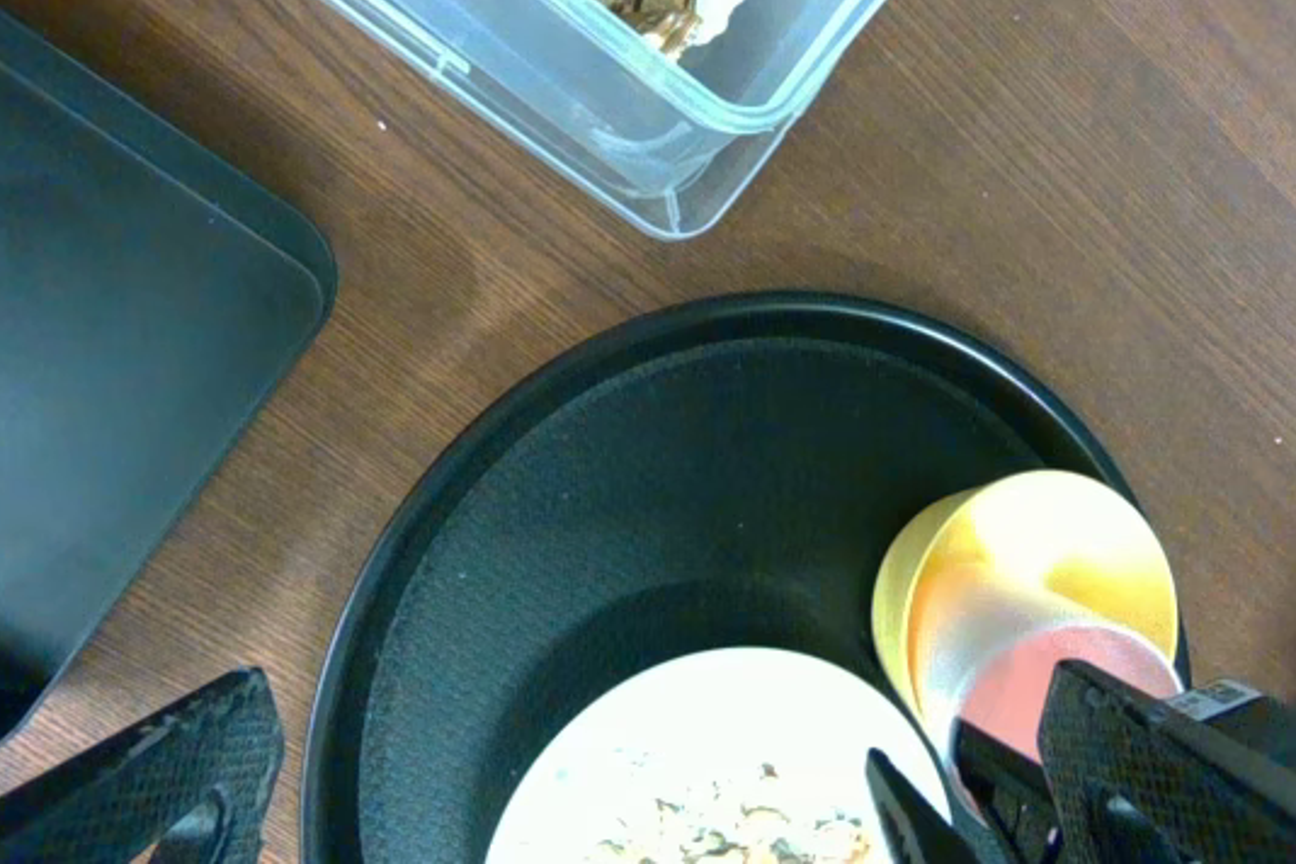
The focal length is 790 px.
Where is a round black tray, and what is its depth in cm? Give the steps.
Location: (656, 515)
Edges: (318, 690), (1043, 386)
Size in the image = √((1043 - 318)² + (690 - 386)²) = 786 px
Actual size ≈ 30.3 cm
Depth = focal length × actual size / size in the image = 790 × 30.3 / 786 = 30.5 cm
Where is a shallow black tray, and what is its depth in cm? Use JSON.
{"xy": [112, 282], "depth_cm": 26.0}
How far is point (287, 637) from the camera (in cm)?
27.3
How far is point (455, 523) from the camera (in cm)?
28.6
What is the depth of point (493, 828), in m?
0.29
